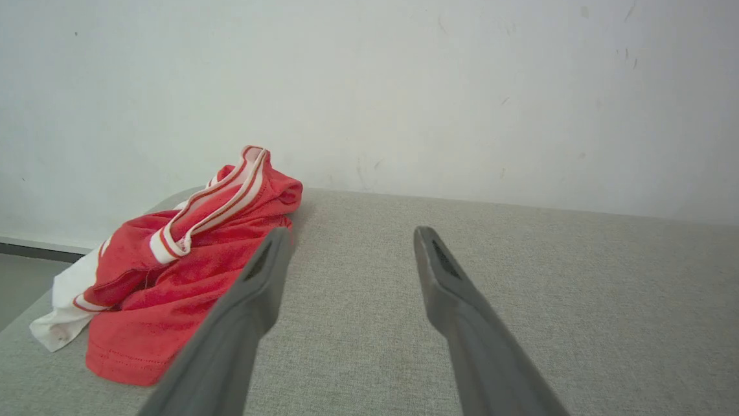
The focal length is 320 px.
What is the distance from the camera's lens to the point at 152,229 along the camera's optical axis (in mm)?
273

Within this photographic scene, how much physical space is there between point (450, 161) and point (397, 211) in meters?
0.21

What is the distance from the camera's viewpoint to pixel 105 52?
53.4cm

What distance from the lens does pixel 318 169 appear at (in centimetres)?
62.0

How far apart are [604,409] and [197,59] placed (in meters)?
0.68

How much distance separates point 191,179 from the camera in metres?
0.67

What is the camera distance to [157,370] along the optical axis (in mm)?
212

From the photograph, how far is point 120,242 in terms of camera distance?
0.813 ft

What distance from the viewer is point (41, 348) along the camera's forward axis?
242 millimetres

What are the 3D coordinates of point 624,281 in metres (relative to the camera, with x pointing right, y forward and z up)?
(0.245, 0.309, -0.071)

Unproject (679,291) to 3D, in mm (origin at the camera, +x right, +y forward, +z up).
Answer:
(296, 301, -80)

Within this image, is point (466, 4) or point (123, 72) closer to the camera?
point (466, 4)

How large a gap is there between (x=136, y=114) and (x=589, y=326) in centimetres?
77.1

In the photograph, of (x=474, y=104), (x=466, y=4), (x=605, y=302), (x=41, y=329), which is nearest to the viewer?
(x=41, y=329)

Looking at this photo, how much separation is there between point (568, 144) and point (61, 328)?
0.68 meters

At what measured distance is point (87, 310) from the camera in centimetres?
23.5

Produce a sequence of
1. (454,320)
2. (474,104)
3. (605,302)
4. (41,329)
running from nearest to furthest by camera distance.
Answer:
(454,320) → (41,329) → (605,302) → (474,104)

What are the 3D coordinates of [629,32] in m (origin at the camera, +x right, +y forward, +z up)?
(0.376, 0.438, 0.253)

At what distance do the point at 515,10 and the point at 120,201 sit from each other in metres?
0.89

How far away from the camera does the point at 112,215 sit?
752mm

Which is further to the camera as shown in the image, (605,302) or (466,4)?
(466,4)

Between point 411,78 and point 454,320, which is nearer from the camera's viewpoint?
point 454,320

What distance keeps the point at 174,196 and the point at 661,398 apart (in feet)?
1.88
